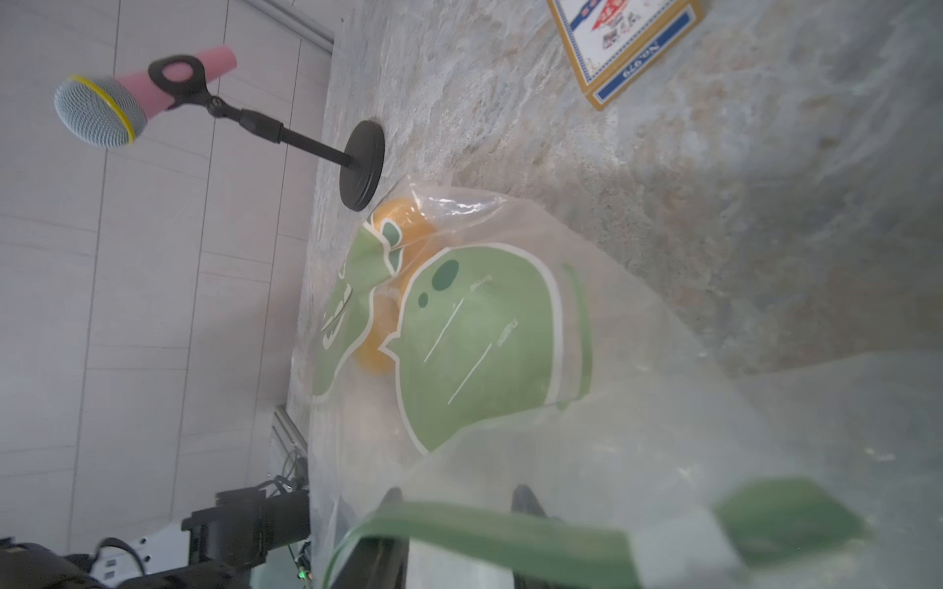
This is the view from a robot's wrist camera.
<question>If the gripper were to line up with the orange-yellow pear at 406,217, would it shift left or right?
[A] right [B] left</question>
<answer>[B]</answer>
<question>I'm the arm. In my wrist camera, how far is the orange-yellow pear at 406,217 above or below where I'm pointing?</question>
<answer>1.6 centimeters up.</answer>
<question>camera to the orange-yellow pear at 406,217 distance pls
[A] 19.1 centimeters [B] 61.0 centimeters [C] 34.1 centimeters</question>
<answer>[C]</answer>
